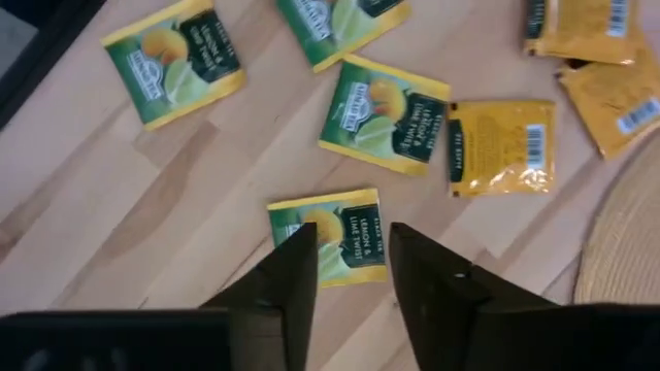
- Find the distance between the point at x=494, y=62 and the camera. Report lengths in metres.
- 0.229 metres
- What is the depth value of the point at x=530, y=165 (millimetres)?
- 229 millimetres
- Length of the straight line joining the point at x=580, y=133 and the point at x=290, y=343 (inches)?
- 10.2 inches
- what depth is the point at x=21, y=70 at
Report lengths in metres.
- 0.216 metres
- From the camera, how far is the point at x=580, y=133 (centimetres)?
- 23.5 centimetres
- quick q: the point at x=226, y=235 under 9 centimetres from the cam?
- nope
